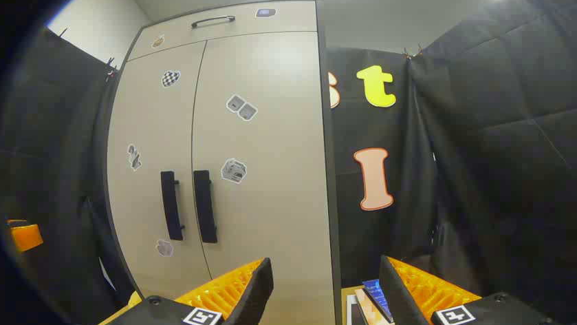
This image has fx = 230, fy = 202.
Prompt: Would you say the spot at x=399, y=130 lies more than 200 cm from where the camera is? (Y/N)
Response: N

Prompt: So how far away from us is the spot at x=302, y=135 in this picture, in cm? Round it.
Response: 39 cm

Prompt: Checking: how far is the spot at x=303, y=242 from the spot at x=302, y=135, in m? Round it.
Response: 0.22 m

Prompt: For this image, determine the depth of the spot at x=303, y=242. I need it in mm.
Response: 372 mm

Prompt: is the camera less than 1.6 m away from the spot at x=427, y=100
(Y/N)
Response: Y

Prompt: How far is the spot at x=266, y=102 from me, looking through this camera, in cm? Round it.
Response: 39 cm

